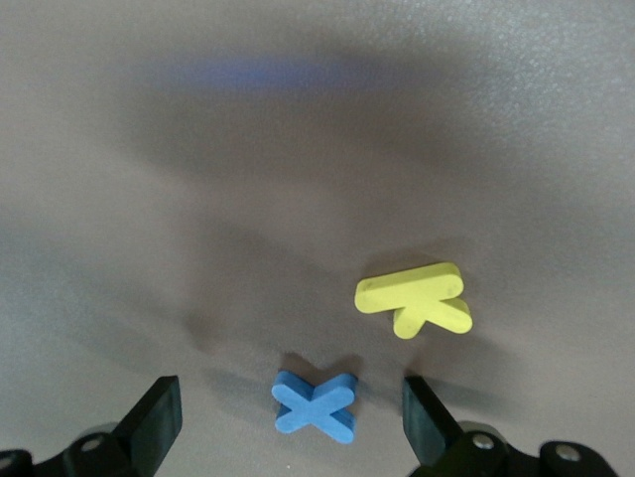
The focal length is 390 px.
<question>Where along the depth axis is the spot at [152, 79], counting from the camera? Answer in mm. A rough figure will do. Digits only.</question>
<answer>112</answer>
<question>Give me the range from the camera to the yellow letter @ [417, 298]. Answer in mm. A rough figure will do. Digits only.</question>
<answer>116</answer>
<question>What's the camera's distance to the spot at [167, 310]? Answer in mm. A rough figure will do. Digits only.</question>
<answer>145</answer>
